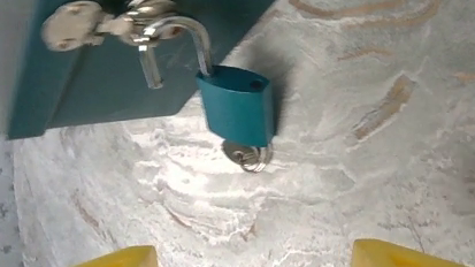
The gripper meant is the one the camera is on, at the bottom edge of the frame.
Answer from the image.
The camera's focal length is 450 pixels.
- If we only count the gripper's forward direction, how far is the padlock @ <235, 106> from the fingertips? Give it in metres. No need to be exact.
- around 0.06 m
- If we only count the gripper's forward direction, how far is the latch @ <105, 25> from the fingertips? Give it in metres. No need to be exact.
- around 0.05 m
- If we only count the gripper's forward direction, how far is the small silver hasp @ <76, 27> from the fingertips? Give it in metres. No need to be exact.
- around 0.05 m
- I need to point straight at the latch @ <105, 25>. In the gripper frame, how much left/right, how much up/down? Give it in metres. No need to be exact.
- 0.04 m to the left; 0.04 m up
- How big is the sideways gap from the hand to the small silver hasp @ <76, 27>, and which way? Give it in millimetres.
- 47 mm to the left
